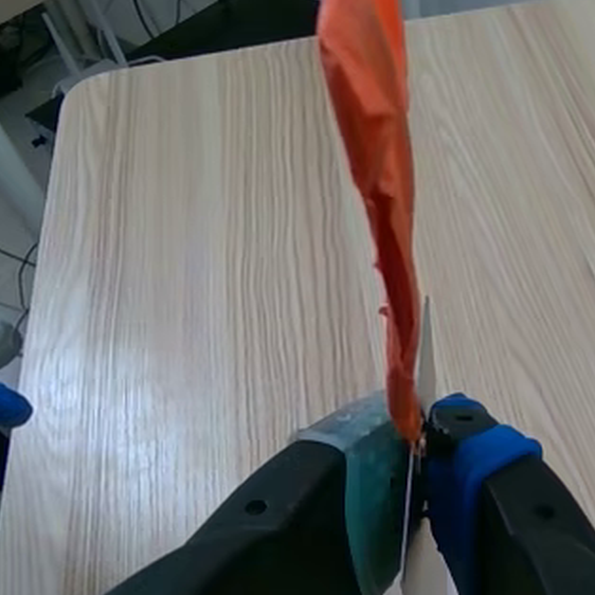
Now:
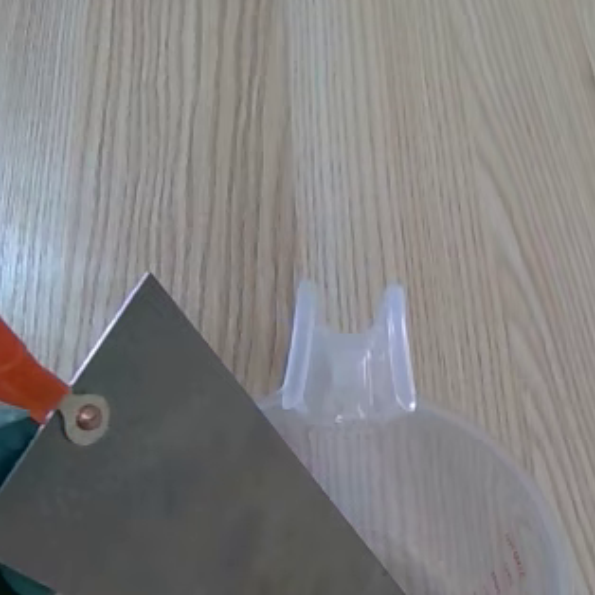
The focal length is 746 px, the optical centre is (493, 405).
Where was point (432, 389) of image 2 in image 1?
hidden
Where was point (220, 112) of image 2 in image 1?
[323, 357]
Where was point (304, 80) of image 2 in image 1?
[377, 320]
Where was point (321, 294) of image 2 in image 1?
hidden
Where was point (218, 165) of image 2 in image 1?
[327, 396]
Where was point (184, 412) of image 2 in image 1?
moved
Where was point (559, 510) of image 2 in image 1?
out of view
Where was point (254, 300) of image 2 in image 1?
hidden
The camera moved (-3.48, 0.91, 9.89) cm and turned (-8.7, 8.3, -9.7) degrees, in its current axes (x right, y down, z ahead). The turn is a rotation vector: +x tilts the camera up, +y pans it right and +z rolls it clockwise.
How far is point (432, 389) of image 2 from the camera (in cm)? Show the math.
Same point in image 1: hidden, so can't triangulate
Depth ≈ 27.5 cm
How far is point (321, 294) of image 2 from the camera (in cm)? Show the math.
Same point in image 1: hidden, so can't triangulate
Depth ≈ 28.2 cm
